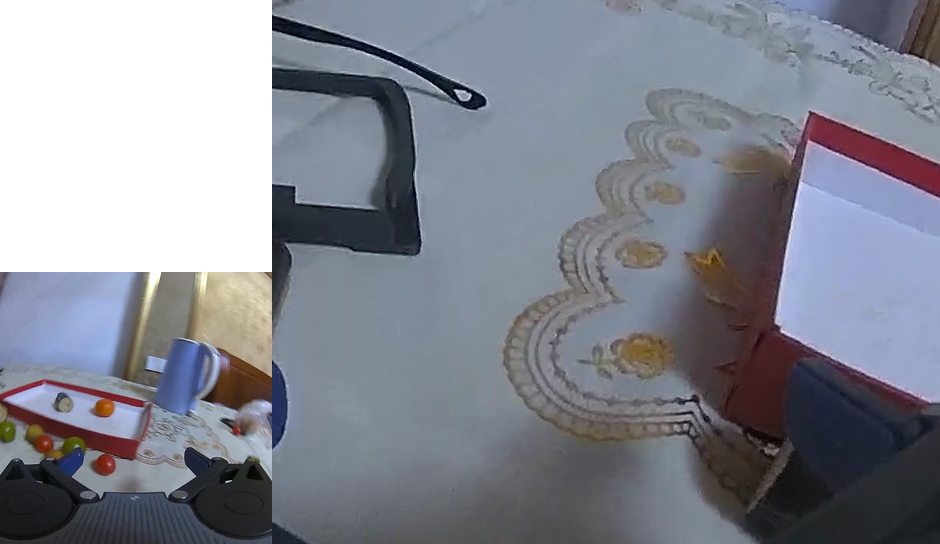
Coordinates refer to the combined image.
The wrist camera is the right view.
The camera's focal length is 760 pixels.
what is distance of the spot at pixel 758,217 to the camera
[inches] About 12.6 in.
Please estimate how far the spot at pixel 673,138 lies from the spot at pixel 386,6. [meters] About 0.193 m.
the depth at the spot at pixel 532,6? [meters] About 0.475 m.
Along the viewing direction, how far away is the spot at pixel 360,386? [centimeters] About 18.9 cm.
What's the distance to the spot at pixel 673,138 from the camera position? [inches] About 14.4 in.
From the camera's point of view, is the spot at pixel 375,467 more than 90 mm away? Yes.
